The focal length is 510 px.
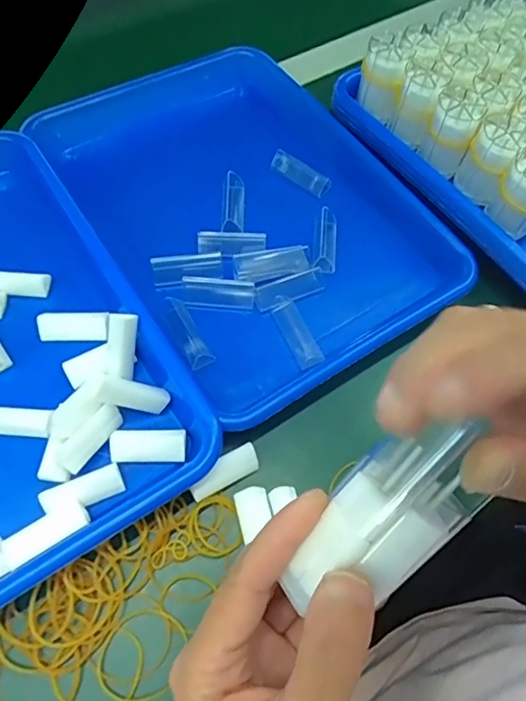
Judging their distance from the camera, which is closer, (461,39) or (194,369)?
(194,369)

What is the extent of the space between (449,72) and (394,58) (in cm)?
4.8

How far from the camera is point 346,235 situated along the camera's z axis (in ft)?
1.392

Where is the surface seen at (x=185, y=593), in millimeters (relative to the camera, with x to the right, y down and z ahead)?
(-45, 140, 292)

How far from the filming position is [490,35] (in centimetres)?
44.4

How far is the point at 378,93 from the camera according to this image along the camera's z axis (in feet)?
1.449

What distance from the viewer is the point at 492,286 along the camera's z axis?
16.04 inches

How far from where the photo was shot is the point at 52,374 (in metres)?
0.335

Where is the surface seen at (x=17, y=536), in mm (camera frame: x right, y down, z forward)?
(-138, 105, 285)

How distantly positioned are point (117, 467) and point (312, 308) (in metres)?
0.178

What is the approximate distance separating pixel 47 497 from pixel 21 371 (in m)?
0.090

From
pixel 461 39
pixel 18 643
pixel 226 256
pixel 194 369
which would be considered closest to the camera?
pixel 18 643

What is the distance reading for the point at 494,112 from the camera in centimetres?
39.5

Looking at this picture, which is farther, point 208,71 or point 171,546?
point 208,71

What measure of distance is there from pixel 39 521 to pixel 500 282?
1.222ft

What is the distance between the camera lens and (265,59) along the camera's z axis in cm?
48.2

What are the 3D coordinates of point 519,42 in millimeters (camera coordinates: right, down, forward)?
(225, -270, 444)

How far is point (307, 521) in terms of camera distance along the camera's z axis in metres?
0.181

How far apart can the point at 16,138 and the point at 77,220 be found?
102mm

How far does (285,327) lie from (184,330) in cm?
7.4

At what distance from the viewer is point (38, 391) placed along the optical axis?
329mm

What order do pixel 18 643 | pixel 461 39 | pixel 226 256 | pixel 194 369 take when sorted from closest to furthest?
pixel 18 643 → pixel 194 369 → pixel 226 256 → pixel 461 39

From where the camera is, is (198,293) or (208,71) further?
(208,71)
